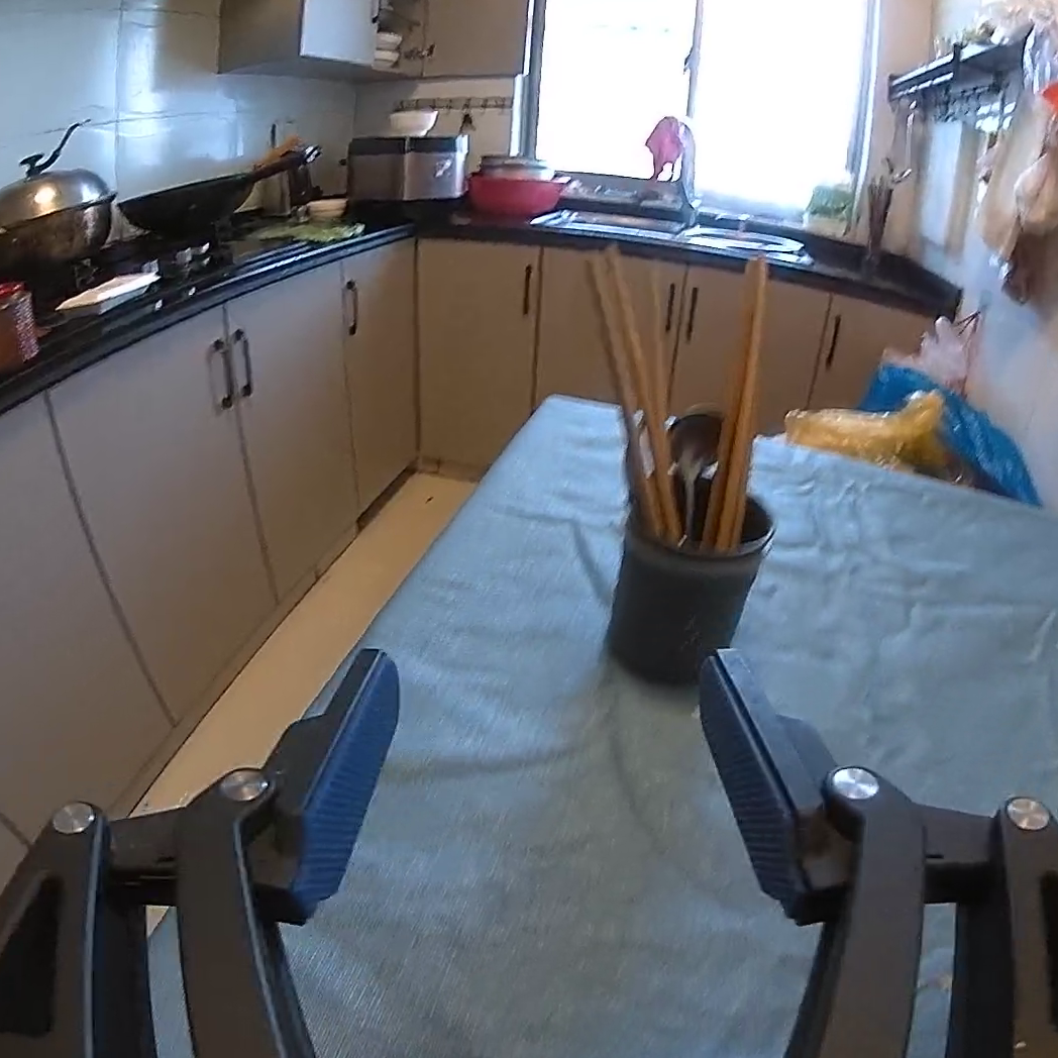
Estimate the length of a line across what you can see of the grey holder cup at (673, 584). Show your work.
Real size ≈ 6.9 cm
Edges: (618, 575), (747, 596)
Size in the image = √((747 - 618)² + (596 - 575)²) = 131 px
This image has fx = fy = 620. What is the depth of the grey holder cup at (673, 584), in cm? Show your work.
Depth = focal length · real size / size in the image = 620 · 6.9 / 131 = 32.7 cm
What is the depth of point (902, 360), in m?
1.185
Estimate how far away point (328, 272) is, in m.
1.193
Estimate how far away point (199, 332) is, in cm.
87.3
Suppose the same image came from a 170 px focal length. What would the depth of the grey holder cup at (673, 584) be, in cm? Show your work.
Depth = focal length · real size / size in the image = 170 · 6.9 / 131 = 9.0 cm
